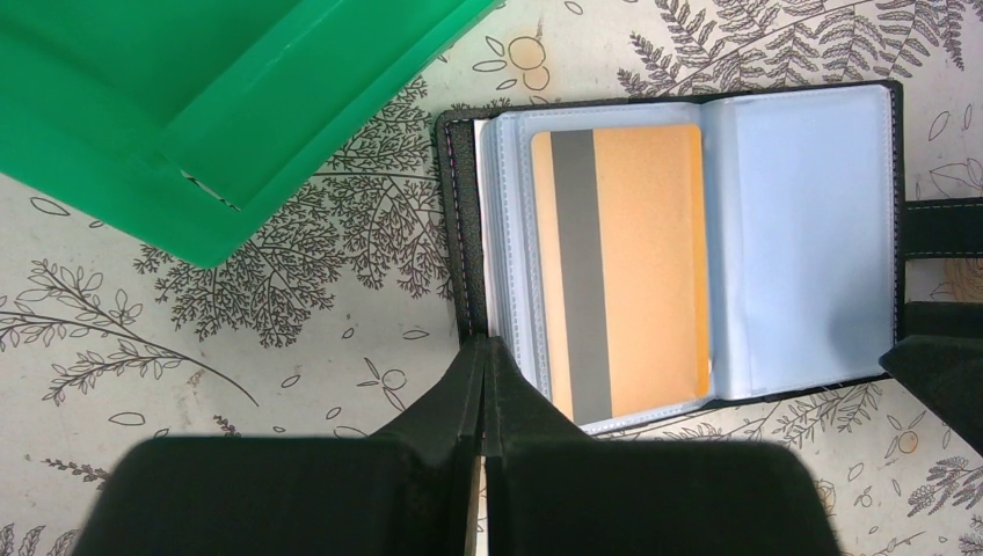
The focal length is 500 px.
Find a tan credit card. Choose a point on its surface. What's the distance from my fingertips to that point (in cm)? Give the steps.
Where the fingertips would meet: at (486, 346), depth ≈ 14.9 cm
Tan credit card: at (616, 176), depth ≈ 14.1 cm
Ahead = object depth - fingertip depth = 14.1 - 14.9 = -0.8 cm
Right of the fingertips ≈ 3.7 cm
Down from the fingertips ≈ -4.9 cm
Straight-line distance = √(ahead² + right² + down²) = √((-0.8)² + 3.7² + (-4.9)²) = 6.2 cm
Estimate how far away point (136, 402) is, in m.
0.14
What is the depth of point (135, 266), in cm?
13.2
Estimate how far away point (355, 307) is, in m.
0.14
